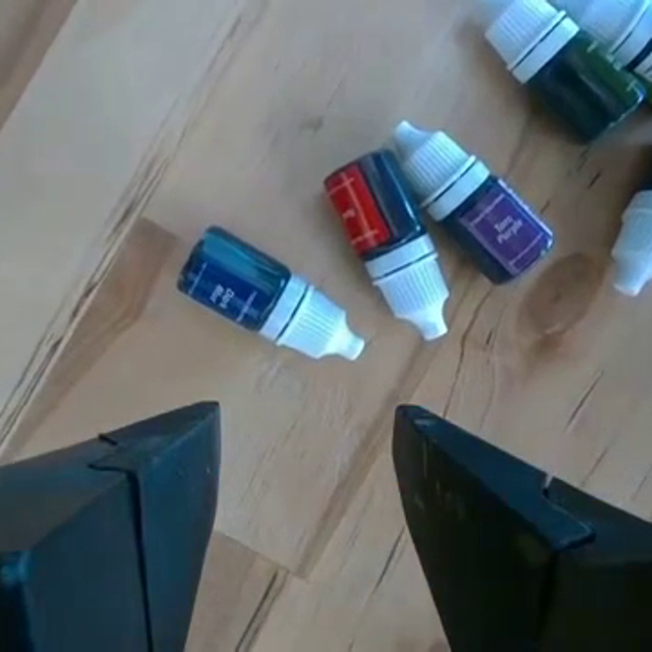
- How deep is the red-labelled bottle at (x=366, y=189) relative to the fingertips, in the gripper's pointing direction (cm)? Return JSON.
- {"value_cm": 5.4}
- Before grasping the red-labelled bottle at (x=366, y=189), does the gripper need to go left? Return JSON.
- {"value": false}
